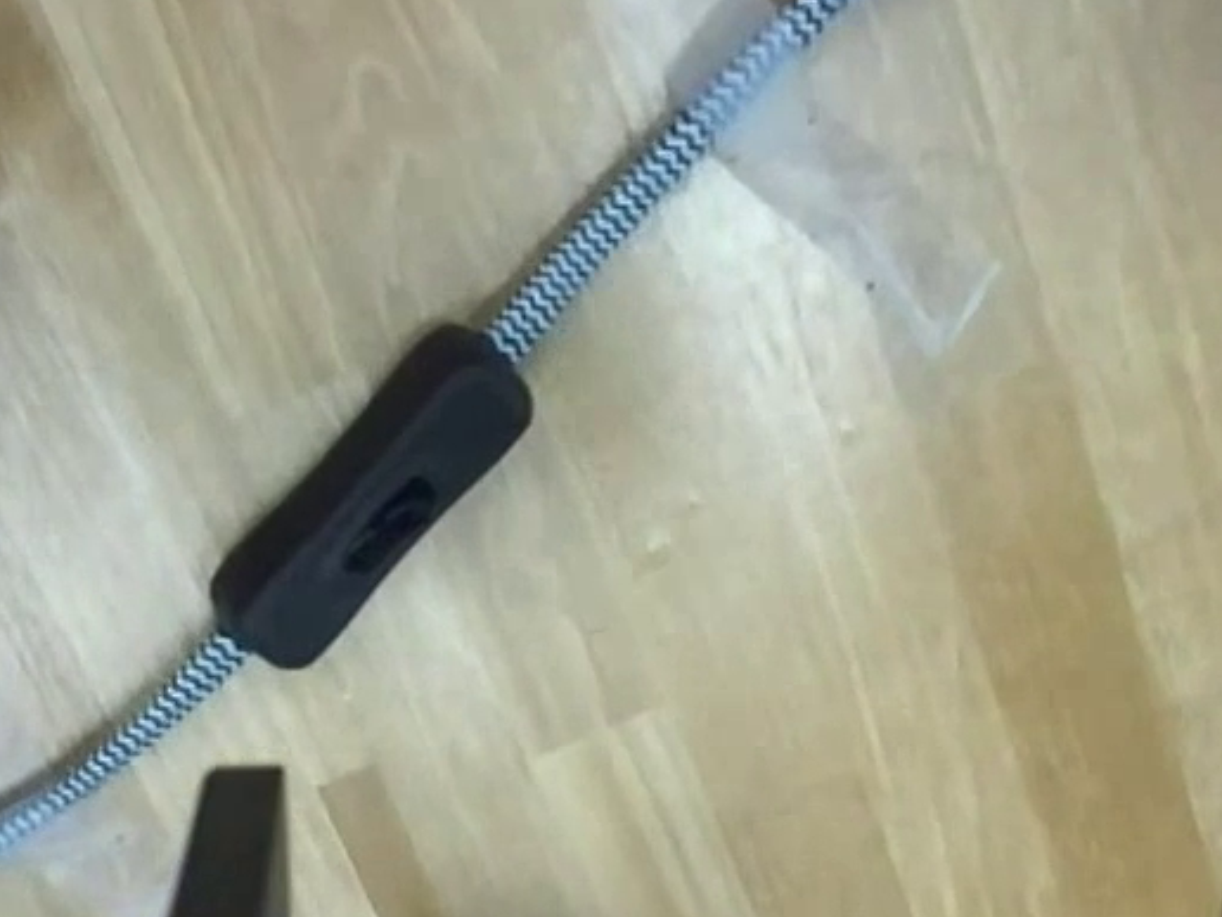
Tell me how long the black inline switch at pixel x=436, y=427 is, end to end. Measured along its longest side, the black inline switch at pixel x=436, y=427 is about 57 mm.
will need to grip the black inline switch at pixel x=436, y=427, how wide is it To grasp the black inline switch at pixel x=436, y=427, the gripper must open about 19 mm.
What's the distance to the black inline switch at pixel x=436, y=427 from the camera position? Measured from the camera, the black inline switch at pixel x=436, y=427 is 256 mm away.
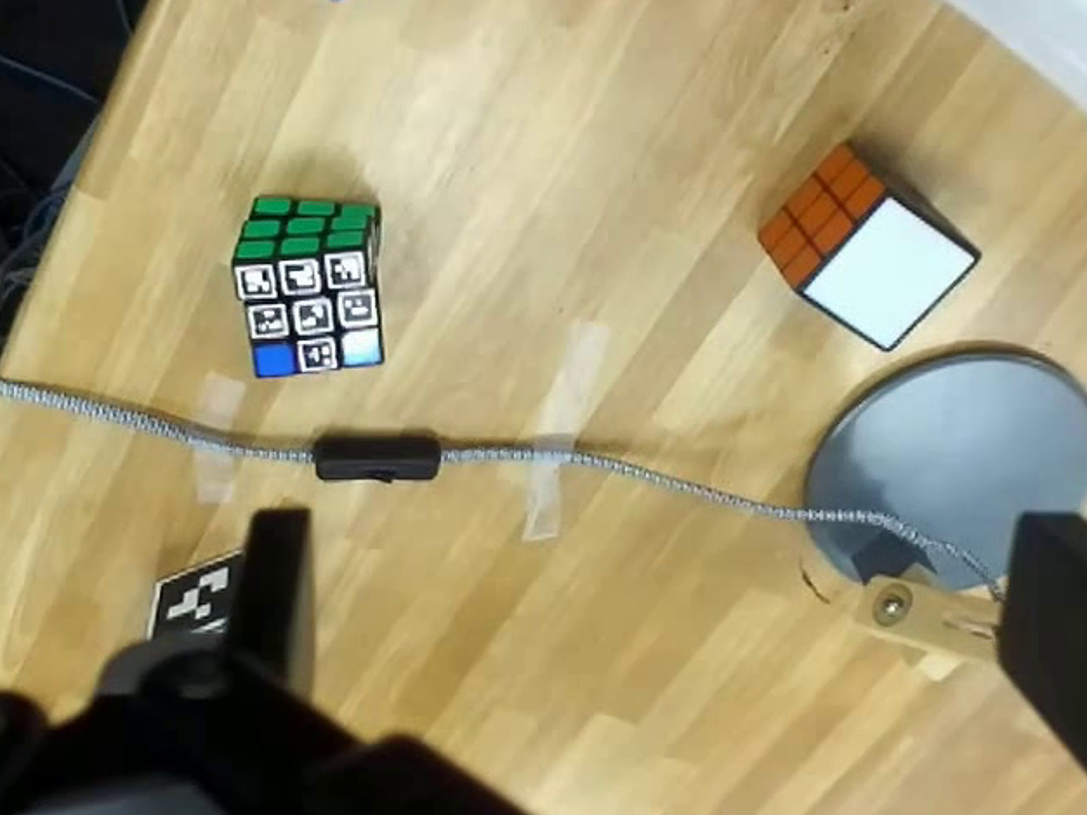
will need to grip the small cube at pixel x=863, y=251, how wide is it To grasp the small cube at pixel x=863, y=251, the gripper must open about 75 mm.
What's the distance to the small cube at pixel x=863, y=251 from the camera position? Measured from the camera, the small cube at pixel x=863, y=251 is 520 mm away.
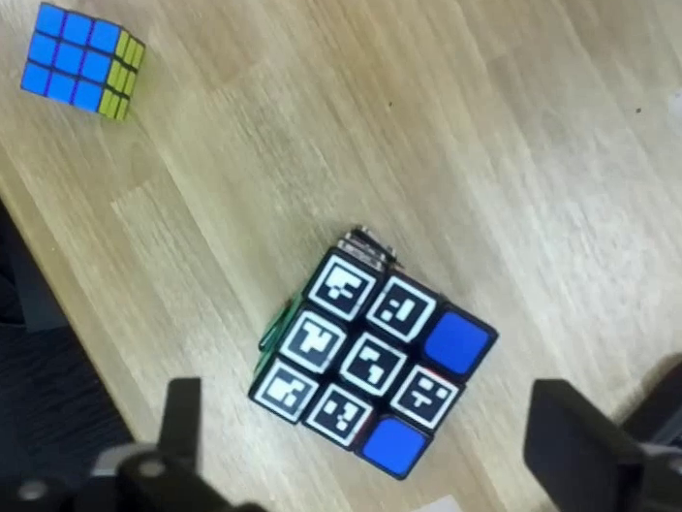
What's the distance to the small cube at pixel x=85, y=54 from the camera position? Measured from the camera, the small cube at pixel x=85, y=54 is 230 mm away.
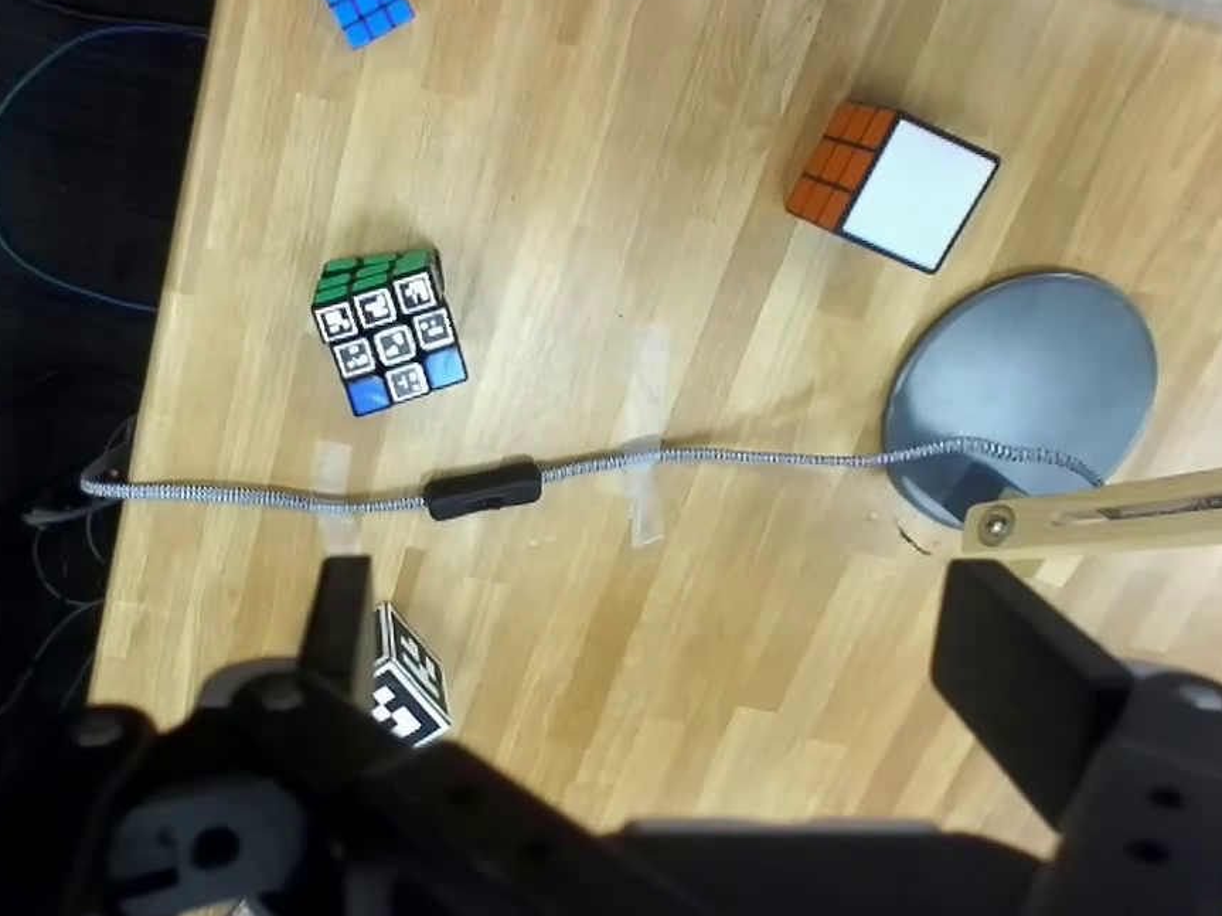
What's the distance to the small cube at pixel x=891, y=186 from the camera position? Measured from the camera, the small cube at pixel x=891, y=186 is 449 mm away.
